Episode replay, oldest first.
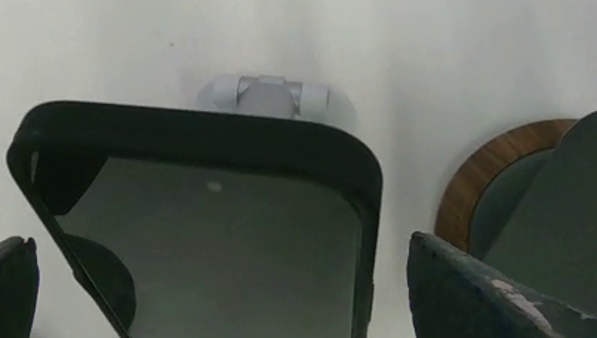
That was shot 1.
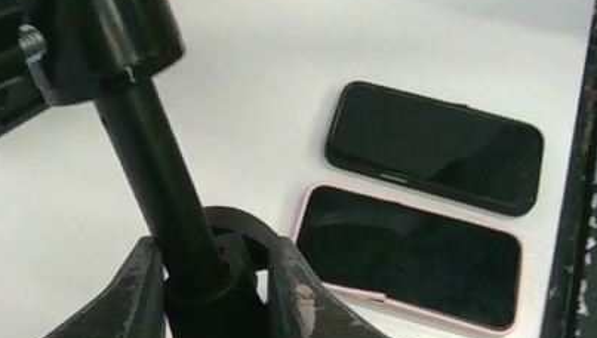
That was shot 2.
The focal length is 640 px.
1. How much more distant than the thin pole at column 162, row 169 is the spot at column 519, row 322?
310 millimeters
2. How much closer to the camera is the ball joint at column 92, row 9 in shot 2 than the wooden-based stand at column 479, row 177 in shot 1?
146 millimeters
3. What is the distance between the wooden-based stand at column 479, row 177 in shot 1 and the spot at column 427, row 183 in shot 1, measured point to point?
20 millimeters
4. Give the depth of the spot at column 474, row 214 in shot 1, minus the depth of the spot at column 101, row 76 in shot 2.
137 millimeters
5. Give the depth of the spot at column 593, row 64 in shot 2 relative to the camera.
537 millimeters
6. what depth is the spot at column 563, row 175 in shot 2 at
484 millimeters
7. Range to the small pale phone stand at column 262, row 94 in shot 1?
235 millimeters
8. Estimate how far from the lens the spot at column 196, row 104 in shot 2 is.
493 millimeters
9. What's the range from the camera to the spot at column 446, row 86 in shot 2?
515 millimeters
